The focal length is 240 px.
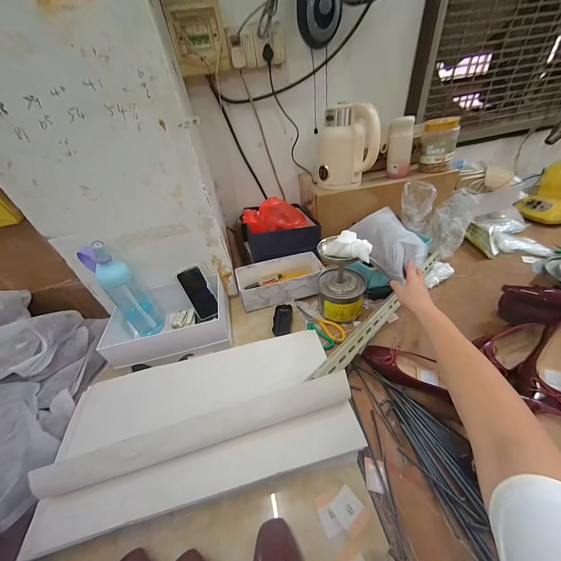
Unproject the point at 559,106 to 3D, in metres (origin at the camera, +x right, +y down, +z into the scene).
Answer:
(1.208, -0.751, 1.030)

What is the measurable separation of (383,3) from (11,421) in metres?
1.37

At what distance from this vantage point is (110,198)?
55.0 cm

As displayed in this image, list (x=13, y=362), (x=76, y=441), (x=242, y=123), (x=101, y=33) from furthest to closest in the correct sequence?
(x=242, y=123) > (x=13, y=362) > (x=76, y=441) > (x=101, y=33)

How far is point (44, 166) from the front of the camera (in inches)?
19.37

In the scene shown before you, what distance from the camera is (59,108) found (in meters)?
0.44

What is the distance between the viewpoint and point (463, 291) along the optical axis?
2.517 feet

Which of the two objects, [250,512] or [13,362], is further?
[13,362]

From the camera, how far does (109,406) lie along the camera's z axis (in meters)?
0.51

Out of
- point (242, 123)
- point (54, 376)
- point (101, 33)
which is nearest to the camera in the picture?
point (101, 33)

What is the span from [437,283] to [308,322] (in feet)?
1.47

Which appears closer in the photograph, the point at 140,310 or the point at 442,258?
the point at 140,310

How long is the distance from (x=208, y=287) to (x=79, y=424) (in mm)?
414

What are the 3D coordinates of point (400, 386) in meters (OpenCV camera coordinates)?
(0.284, 0.251, 0.564)

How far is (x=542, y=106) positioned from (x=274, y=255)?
52.51 inches

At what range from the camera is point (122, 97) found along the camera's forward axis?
1.482ft

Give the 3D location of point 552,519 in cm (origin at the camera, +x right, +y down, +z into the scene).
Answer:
(21.1, 18.6, 18.5)

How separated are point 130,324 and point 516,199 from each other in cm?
151.8

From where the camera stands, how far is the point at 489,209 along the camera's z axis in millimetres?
1030

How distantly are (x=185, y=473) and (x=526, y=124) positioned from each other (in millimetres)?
1734

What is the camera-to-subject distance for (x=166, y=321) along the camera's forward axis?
30.21 inches

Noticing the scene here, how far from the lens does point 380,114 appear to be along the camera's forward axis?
889 mm

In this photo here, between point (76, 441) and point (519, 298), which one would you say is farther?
point (519, 298)
